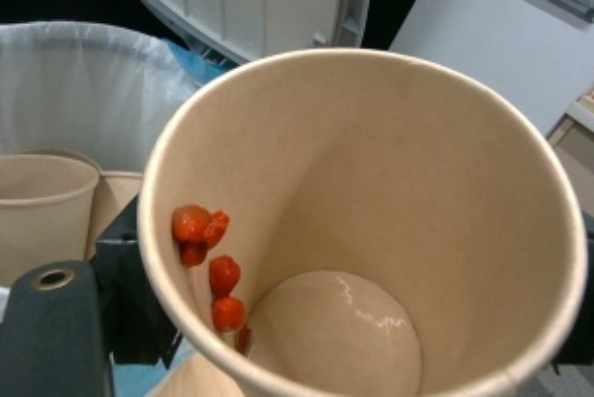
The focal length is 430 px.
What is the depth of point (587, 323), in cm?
7.3
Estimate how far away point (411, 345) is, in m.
0.134
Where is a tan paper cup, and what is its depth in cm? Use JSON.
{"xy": [383, 178], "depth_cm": 12.6}
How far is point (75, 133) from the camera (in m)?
0.320
